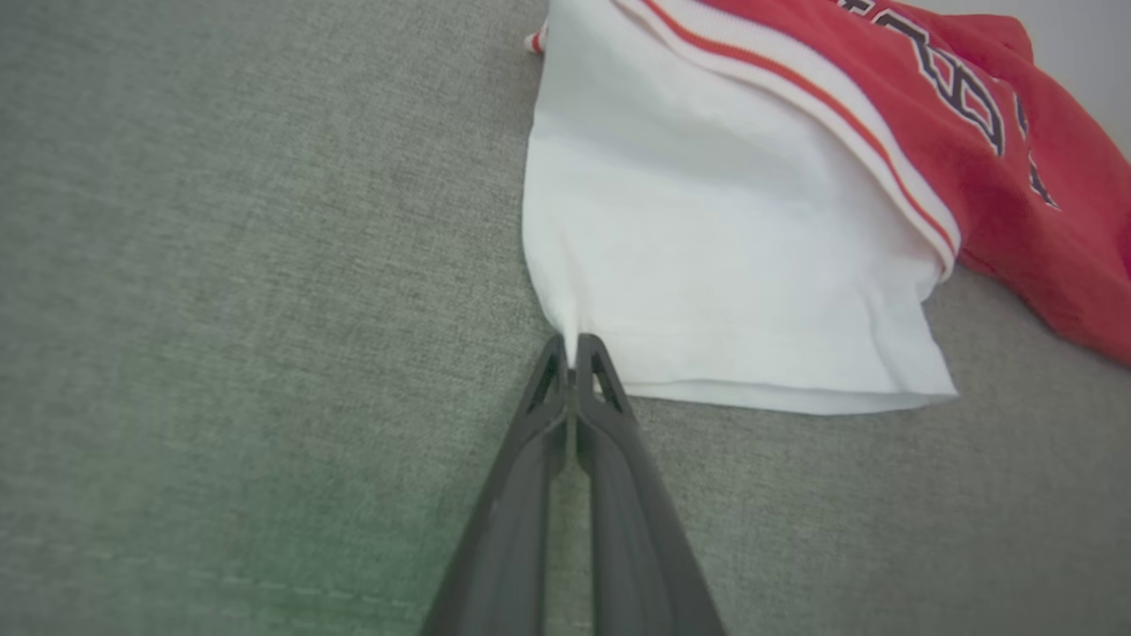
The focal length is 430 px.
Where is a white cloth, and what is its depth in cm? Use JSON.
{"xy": [724, 246], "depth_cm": 12.0}
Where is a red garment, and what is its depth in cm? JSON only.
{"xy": [960, 89], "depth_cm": 15.2}
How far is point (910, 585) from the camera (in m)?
0.106
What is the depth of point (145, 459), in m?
0.072
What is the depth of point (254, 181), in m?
0.092
